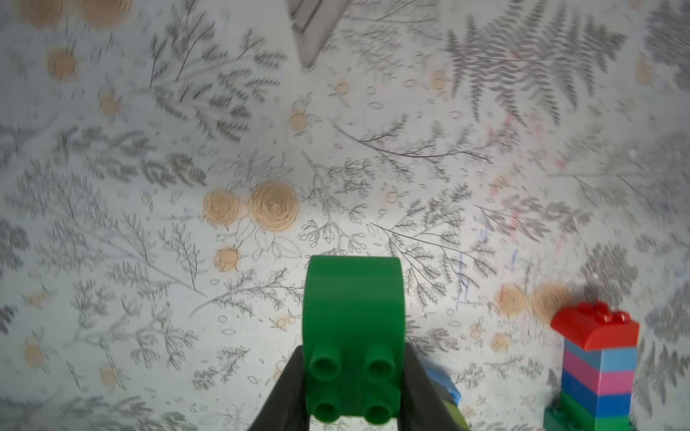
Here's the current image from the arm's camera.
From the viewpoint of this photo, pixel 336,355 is 0.07m away.
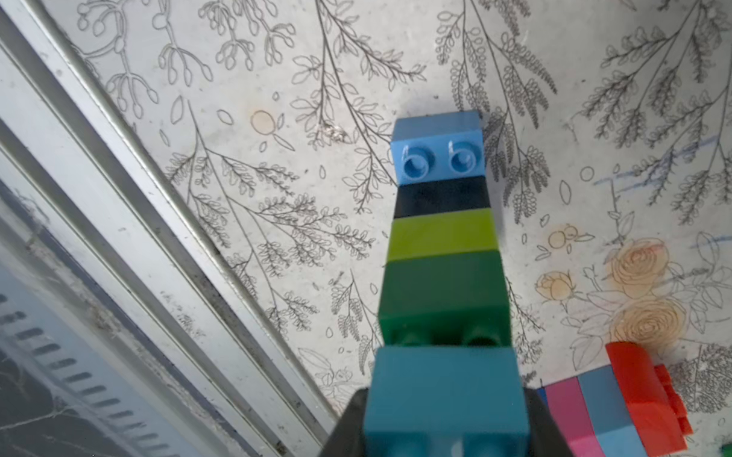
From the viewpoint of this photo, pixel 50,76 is 0.17m away.
